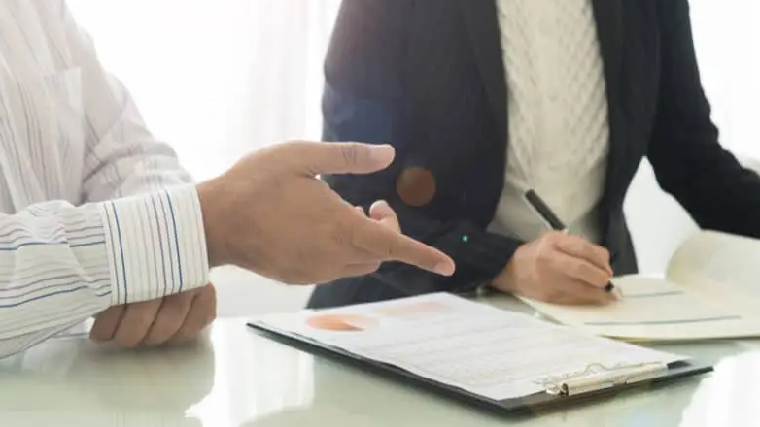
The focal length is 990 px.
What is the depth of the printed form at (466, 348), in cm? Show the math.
Opposite edges: (249, 324), (684, 359)
Real size ≈ 31.1 cm
Size in the image = sqrt((684 - 249)^2 + (359 - 324)^2) = 436 px
Depth = focal length * real size / size in the image = 990 * 31.1 / 436 = 70.6 cm
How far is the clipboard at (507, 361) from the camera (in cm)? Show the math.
Opposite edges: (247, 324), (711, 367)
Real size ≈ 29.1 cm
Size in the image = sqrt((711 - 247)^2 + (367 - 324)^2) = 466 px
Depth = focal length * real size / size in the image = 990 * 29.1 / 466 = 61.8 cm
